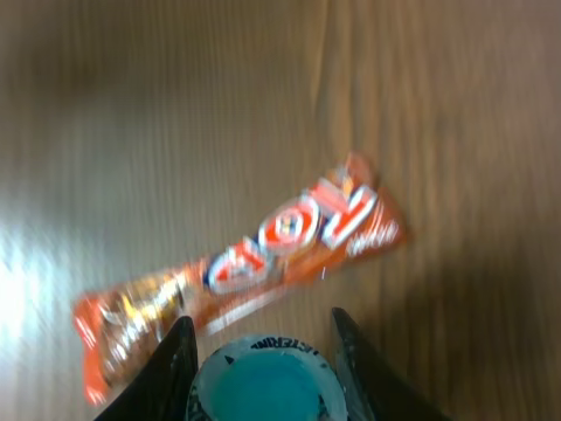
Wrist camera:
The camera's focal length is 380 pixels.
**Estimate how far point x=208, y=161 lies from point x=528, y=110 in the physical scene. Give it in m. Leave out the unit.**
0.186

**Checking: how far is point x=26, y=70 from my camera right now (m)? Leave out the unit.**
0.201

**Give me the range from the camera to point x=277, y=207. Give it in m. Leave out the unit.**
0.207

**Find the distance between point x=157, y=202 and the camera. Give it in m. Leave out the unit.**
0.201

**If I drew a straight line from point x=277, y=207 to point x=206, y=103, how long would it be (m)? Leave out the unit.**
0.070

